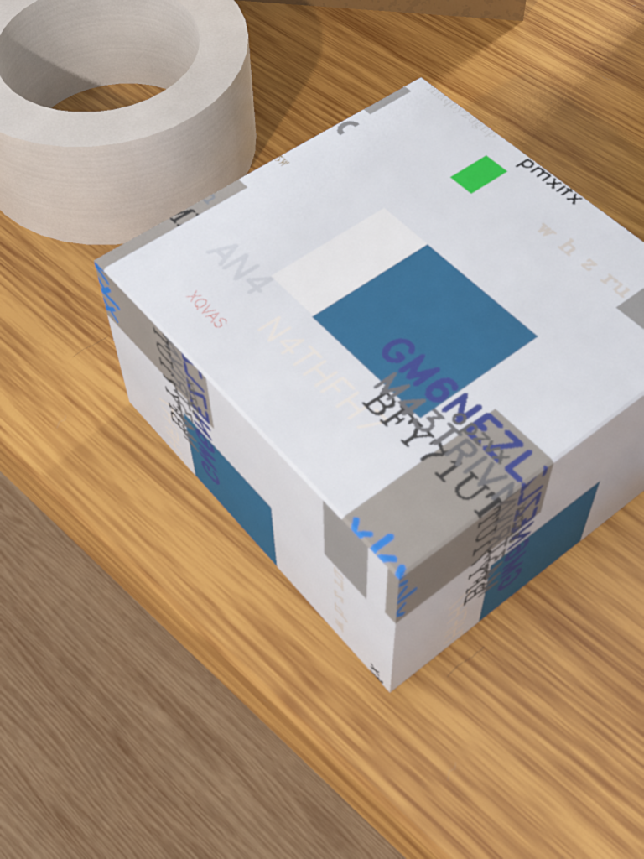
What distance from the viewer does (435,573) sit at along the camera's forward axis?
0.296 metres

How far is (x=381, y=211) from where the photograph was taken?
1.152ft

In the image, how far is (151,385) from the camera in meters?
0.366

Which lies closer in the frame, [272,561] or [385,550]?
[385,550]

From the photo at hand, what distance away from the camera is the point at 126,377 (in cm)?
38.5

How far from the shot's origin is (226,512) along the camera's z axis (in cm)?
37.5

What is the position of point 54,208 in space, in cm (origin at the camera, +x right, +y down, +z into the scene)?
(-9.8, -8.1, 43.0)

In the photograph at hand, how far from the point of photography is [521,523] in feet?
1.034

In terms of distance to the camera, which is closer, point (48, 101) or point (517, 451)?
point (517, 451)

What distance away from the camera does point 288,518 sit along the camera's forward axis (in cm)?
32.6

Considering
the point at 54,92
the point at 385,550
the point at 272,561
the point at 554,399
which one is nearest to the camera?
the point at 385,550

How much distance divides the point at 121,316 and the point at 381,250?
0.080m

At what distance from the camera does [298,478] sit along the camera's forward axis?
30.0 cm

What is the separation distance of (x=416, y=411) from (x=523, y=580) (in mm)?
76

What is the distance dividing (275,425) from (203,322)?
0.135ft

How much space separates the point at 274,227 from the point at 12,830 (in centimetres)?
105.8

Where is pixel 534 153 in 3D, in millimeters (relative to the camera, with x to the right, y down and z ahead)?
(85, -110, 468)
